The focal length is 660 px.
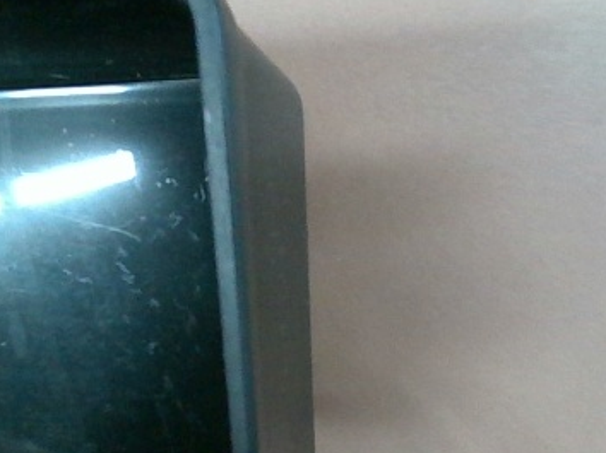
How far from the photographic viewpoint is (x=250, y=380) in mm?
114

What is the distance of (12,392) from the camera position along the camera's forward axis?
23.4 centimetres

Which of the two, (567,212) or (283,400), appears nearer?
(283,400)

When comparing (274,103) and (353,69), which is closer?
(274,103)

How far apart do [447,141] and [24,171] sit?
0.467 feet

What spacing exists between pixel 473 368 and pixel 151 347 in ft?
0.387

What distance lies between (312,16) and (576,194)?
0.111 m

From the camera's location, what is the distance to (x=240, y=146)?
106mm

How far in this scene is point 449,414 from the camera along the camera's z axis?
249mm

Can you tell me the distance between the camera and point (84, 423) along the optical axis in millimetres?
230

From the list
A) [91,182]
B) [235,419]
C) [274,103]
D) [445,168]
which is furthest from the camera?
[445,168]

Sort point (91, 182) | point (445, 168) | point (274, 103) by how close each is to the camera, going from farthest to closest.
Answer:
point (445, 168) → point (91, 182) → point (274, 103)

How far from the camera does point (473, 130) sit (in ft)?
0.761

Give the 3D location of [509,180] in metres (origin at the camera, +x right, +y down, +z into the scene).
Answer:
(0.072, -0.016, 0.231)

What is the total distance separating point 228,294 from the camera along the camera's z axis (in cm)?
11.1

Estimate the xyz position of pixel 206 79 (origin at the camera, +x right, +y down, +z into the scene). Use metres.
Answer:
(-0.014, -0.022, 0.102)

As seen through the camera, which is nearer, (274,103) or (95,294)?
(274,103)

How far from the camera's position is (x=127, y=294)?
220 millimetres

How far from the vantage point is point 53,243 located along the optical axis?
22.2cm

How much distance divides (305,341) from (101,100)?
0.099 meters

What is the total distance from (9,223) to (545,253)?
0.603 feet

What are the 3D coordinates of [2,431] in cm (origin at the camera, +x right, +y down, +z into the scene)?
(-11.0, 7.5, 23.7)
